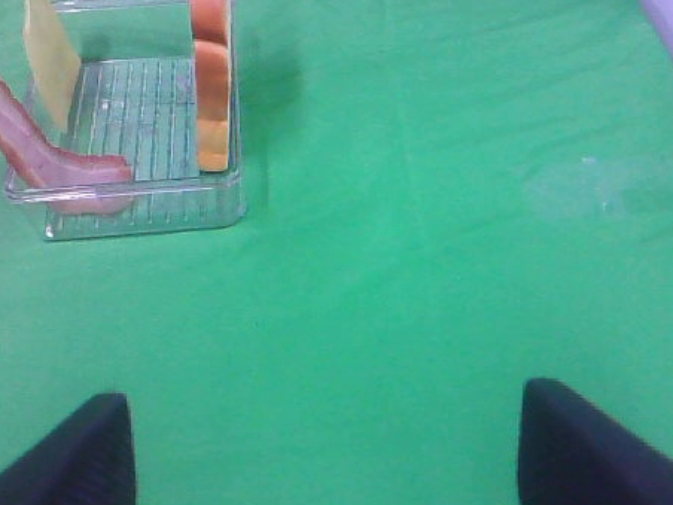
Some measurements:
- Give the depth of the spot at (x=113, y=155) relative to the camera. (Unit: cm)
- about 49.5cm
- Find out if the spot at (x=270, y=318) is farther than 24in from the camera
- no
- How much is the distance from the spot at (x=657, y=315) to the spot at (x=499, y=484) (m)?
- about 0.139m
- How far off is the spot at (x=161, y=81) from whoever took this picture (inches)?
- about 21.4in
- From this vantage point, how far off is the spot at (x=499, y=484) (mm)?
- about 360mm
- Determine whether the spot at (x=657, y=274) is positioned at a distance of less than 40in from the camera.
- yes
